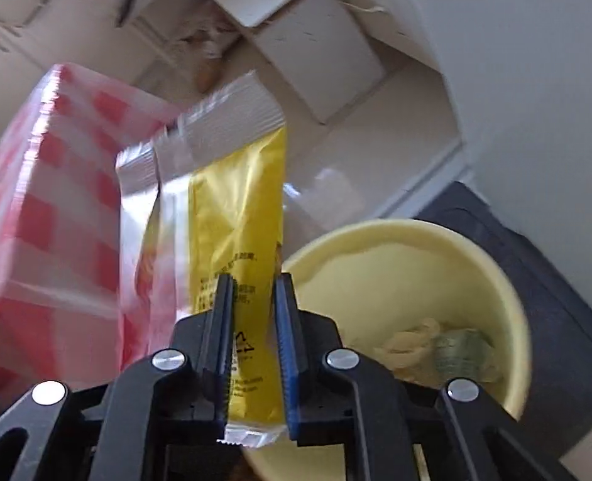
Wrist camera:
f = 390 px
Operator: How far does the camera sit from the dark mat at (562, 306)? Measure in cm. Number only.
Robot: 36.4
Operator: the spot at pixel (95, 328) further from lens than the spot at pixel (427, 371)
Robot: nope
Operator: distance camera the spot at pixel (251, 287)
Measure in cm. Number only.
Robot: 10.9
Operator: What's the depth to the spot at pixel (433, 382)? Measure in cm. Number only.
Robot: 35.7
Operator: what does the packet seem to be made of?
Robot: it looks like thin, shiny plastic film.
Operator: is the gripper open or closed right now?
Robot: closed on a packet
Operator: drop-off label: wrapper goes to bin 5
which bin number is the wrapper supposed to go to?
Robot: bin 5
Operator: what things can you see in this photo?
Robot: a plastic packet, a round yellowish bin, a checkered cloth, a dark mat, tiled floor
